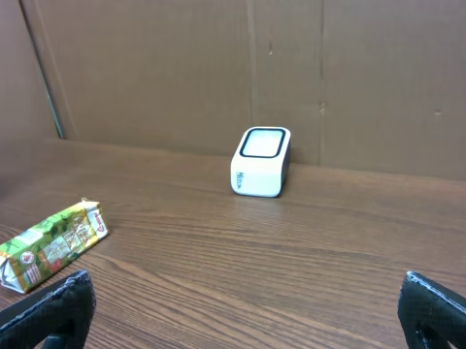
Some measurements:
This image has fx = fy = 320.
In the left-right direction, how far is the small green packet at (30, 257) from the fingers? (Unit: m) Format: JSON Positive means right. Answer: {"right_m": -0.251}
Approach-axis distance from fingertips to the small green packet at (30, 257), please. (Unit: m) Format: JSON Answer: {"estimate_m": 0.217}
